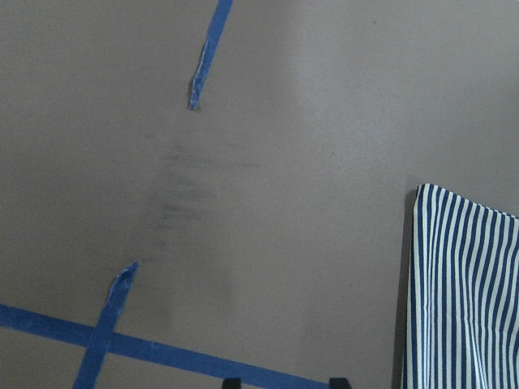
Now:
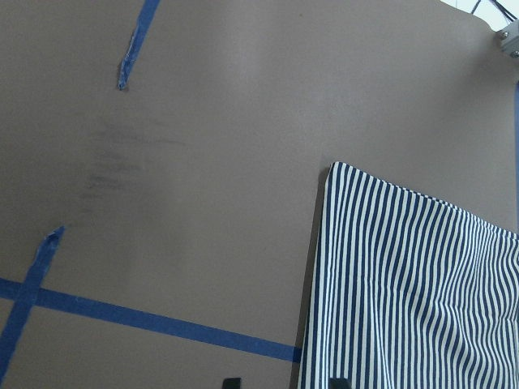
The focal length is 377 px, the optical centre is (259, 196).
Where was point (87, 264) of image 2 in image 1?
[162, 304]
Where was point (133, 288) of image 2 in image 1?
[211, 332]
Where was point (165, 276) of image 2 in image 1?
[245, 317]
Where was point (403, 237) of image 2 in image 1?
[505, 270]
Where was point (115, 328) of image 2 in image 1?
[194, 378]
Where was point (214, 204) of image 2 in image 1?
[294, 234]
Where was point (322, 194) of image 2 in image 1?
[410, 220]
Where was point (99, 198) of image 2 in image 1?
[173, 230]
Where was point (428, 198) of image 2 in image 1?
out of view
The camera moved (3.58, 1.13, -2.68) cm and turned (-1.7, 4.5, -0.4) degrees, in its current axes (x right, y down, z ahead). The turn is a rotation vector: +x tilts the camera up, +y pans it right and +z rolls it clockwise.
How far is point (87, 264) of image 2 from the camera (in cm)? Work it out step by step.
In image 1: (162, 304)
Lens distortion: small
With the camera's turn undone = (162, 304) rotated by (1.7, -4.5, 0.4) degrees = (130, 294)
Shift in x = 130 − 87 = 43 px
Pixels from centre = 130 − 259 = -129 px
Depth = (focal length × move right − pixels from centre × move ahead) / shift = (377 × 3.58 − (-129) × (-2.68)) / 43 = (1349.66 − 345.72) / 43 = 1003.94 / 43 = 23.3 cm
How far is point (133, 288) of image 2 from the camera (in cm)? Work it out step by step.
In image 1: (211, 332)
Lens distortion: small
With the camera's turn undone = (211, 332) rotated by (1.7, -4.5, 0.4) degrees = (180, 321)
Shift in x = 180 − 133 = 47 px
Pixels from centre = 180 − 259 = -79 px
Depth = (focal length × move right − pixels from centre × move ahead) / shift = (377 × 3.58 − (-79) × (-2.68)) / 47 = (1349.66 − 211.72) / 47 = 1137.94 / 47 = 24.2 cm
